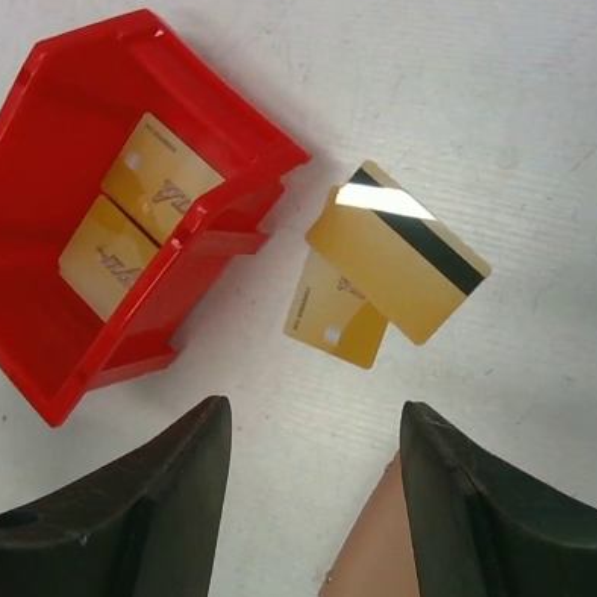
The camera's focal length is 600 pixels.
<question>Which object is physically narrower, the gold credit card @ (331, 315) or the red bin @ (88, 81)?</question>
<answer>The gold credit card.</answer>
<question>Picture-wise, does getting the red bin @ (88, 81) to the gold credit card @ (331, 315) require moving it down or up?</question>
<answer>Down.</answer>
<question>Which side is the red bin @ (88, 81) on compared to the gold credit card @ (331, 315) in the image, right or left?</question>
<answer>Left.</answer>
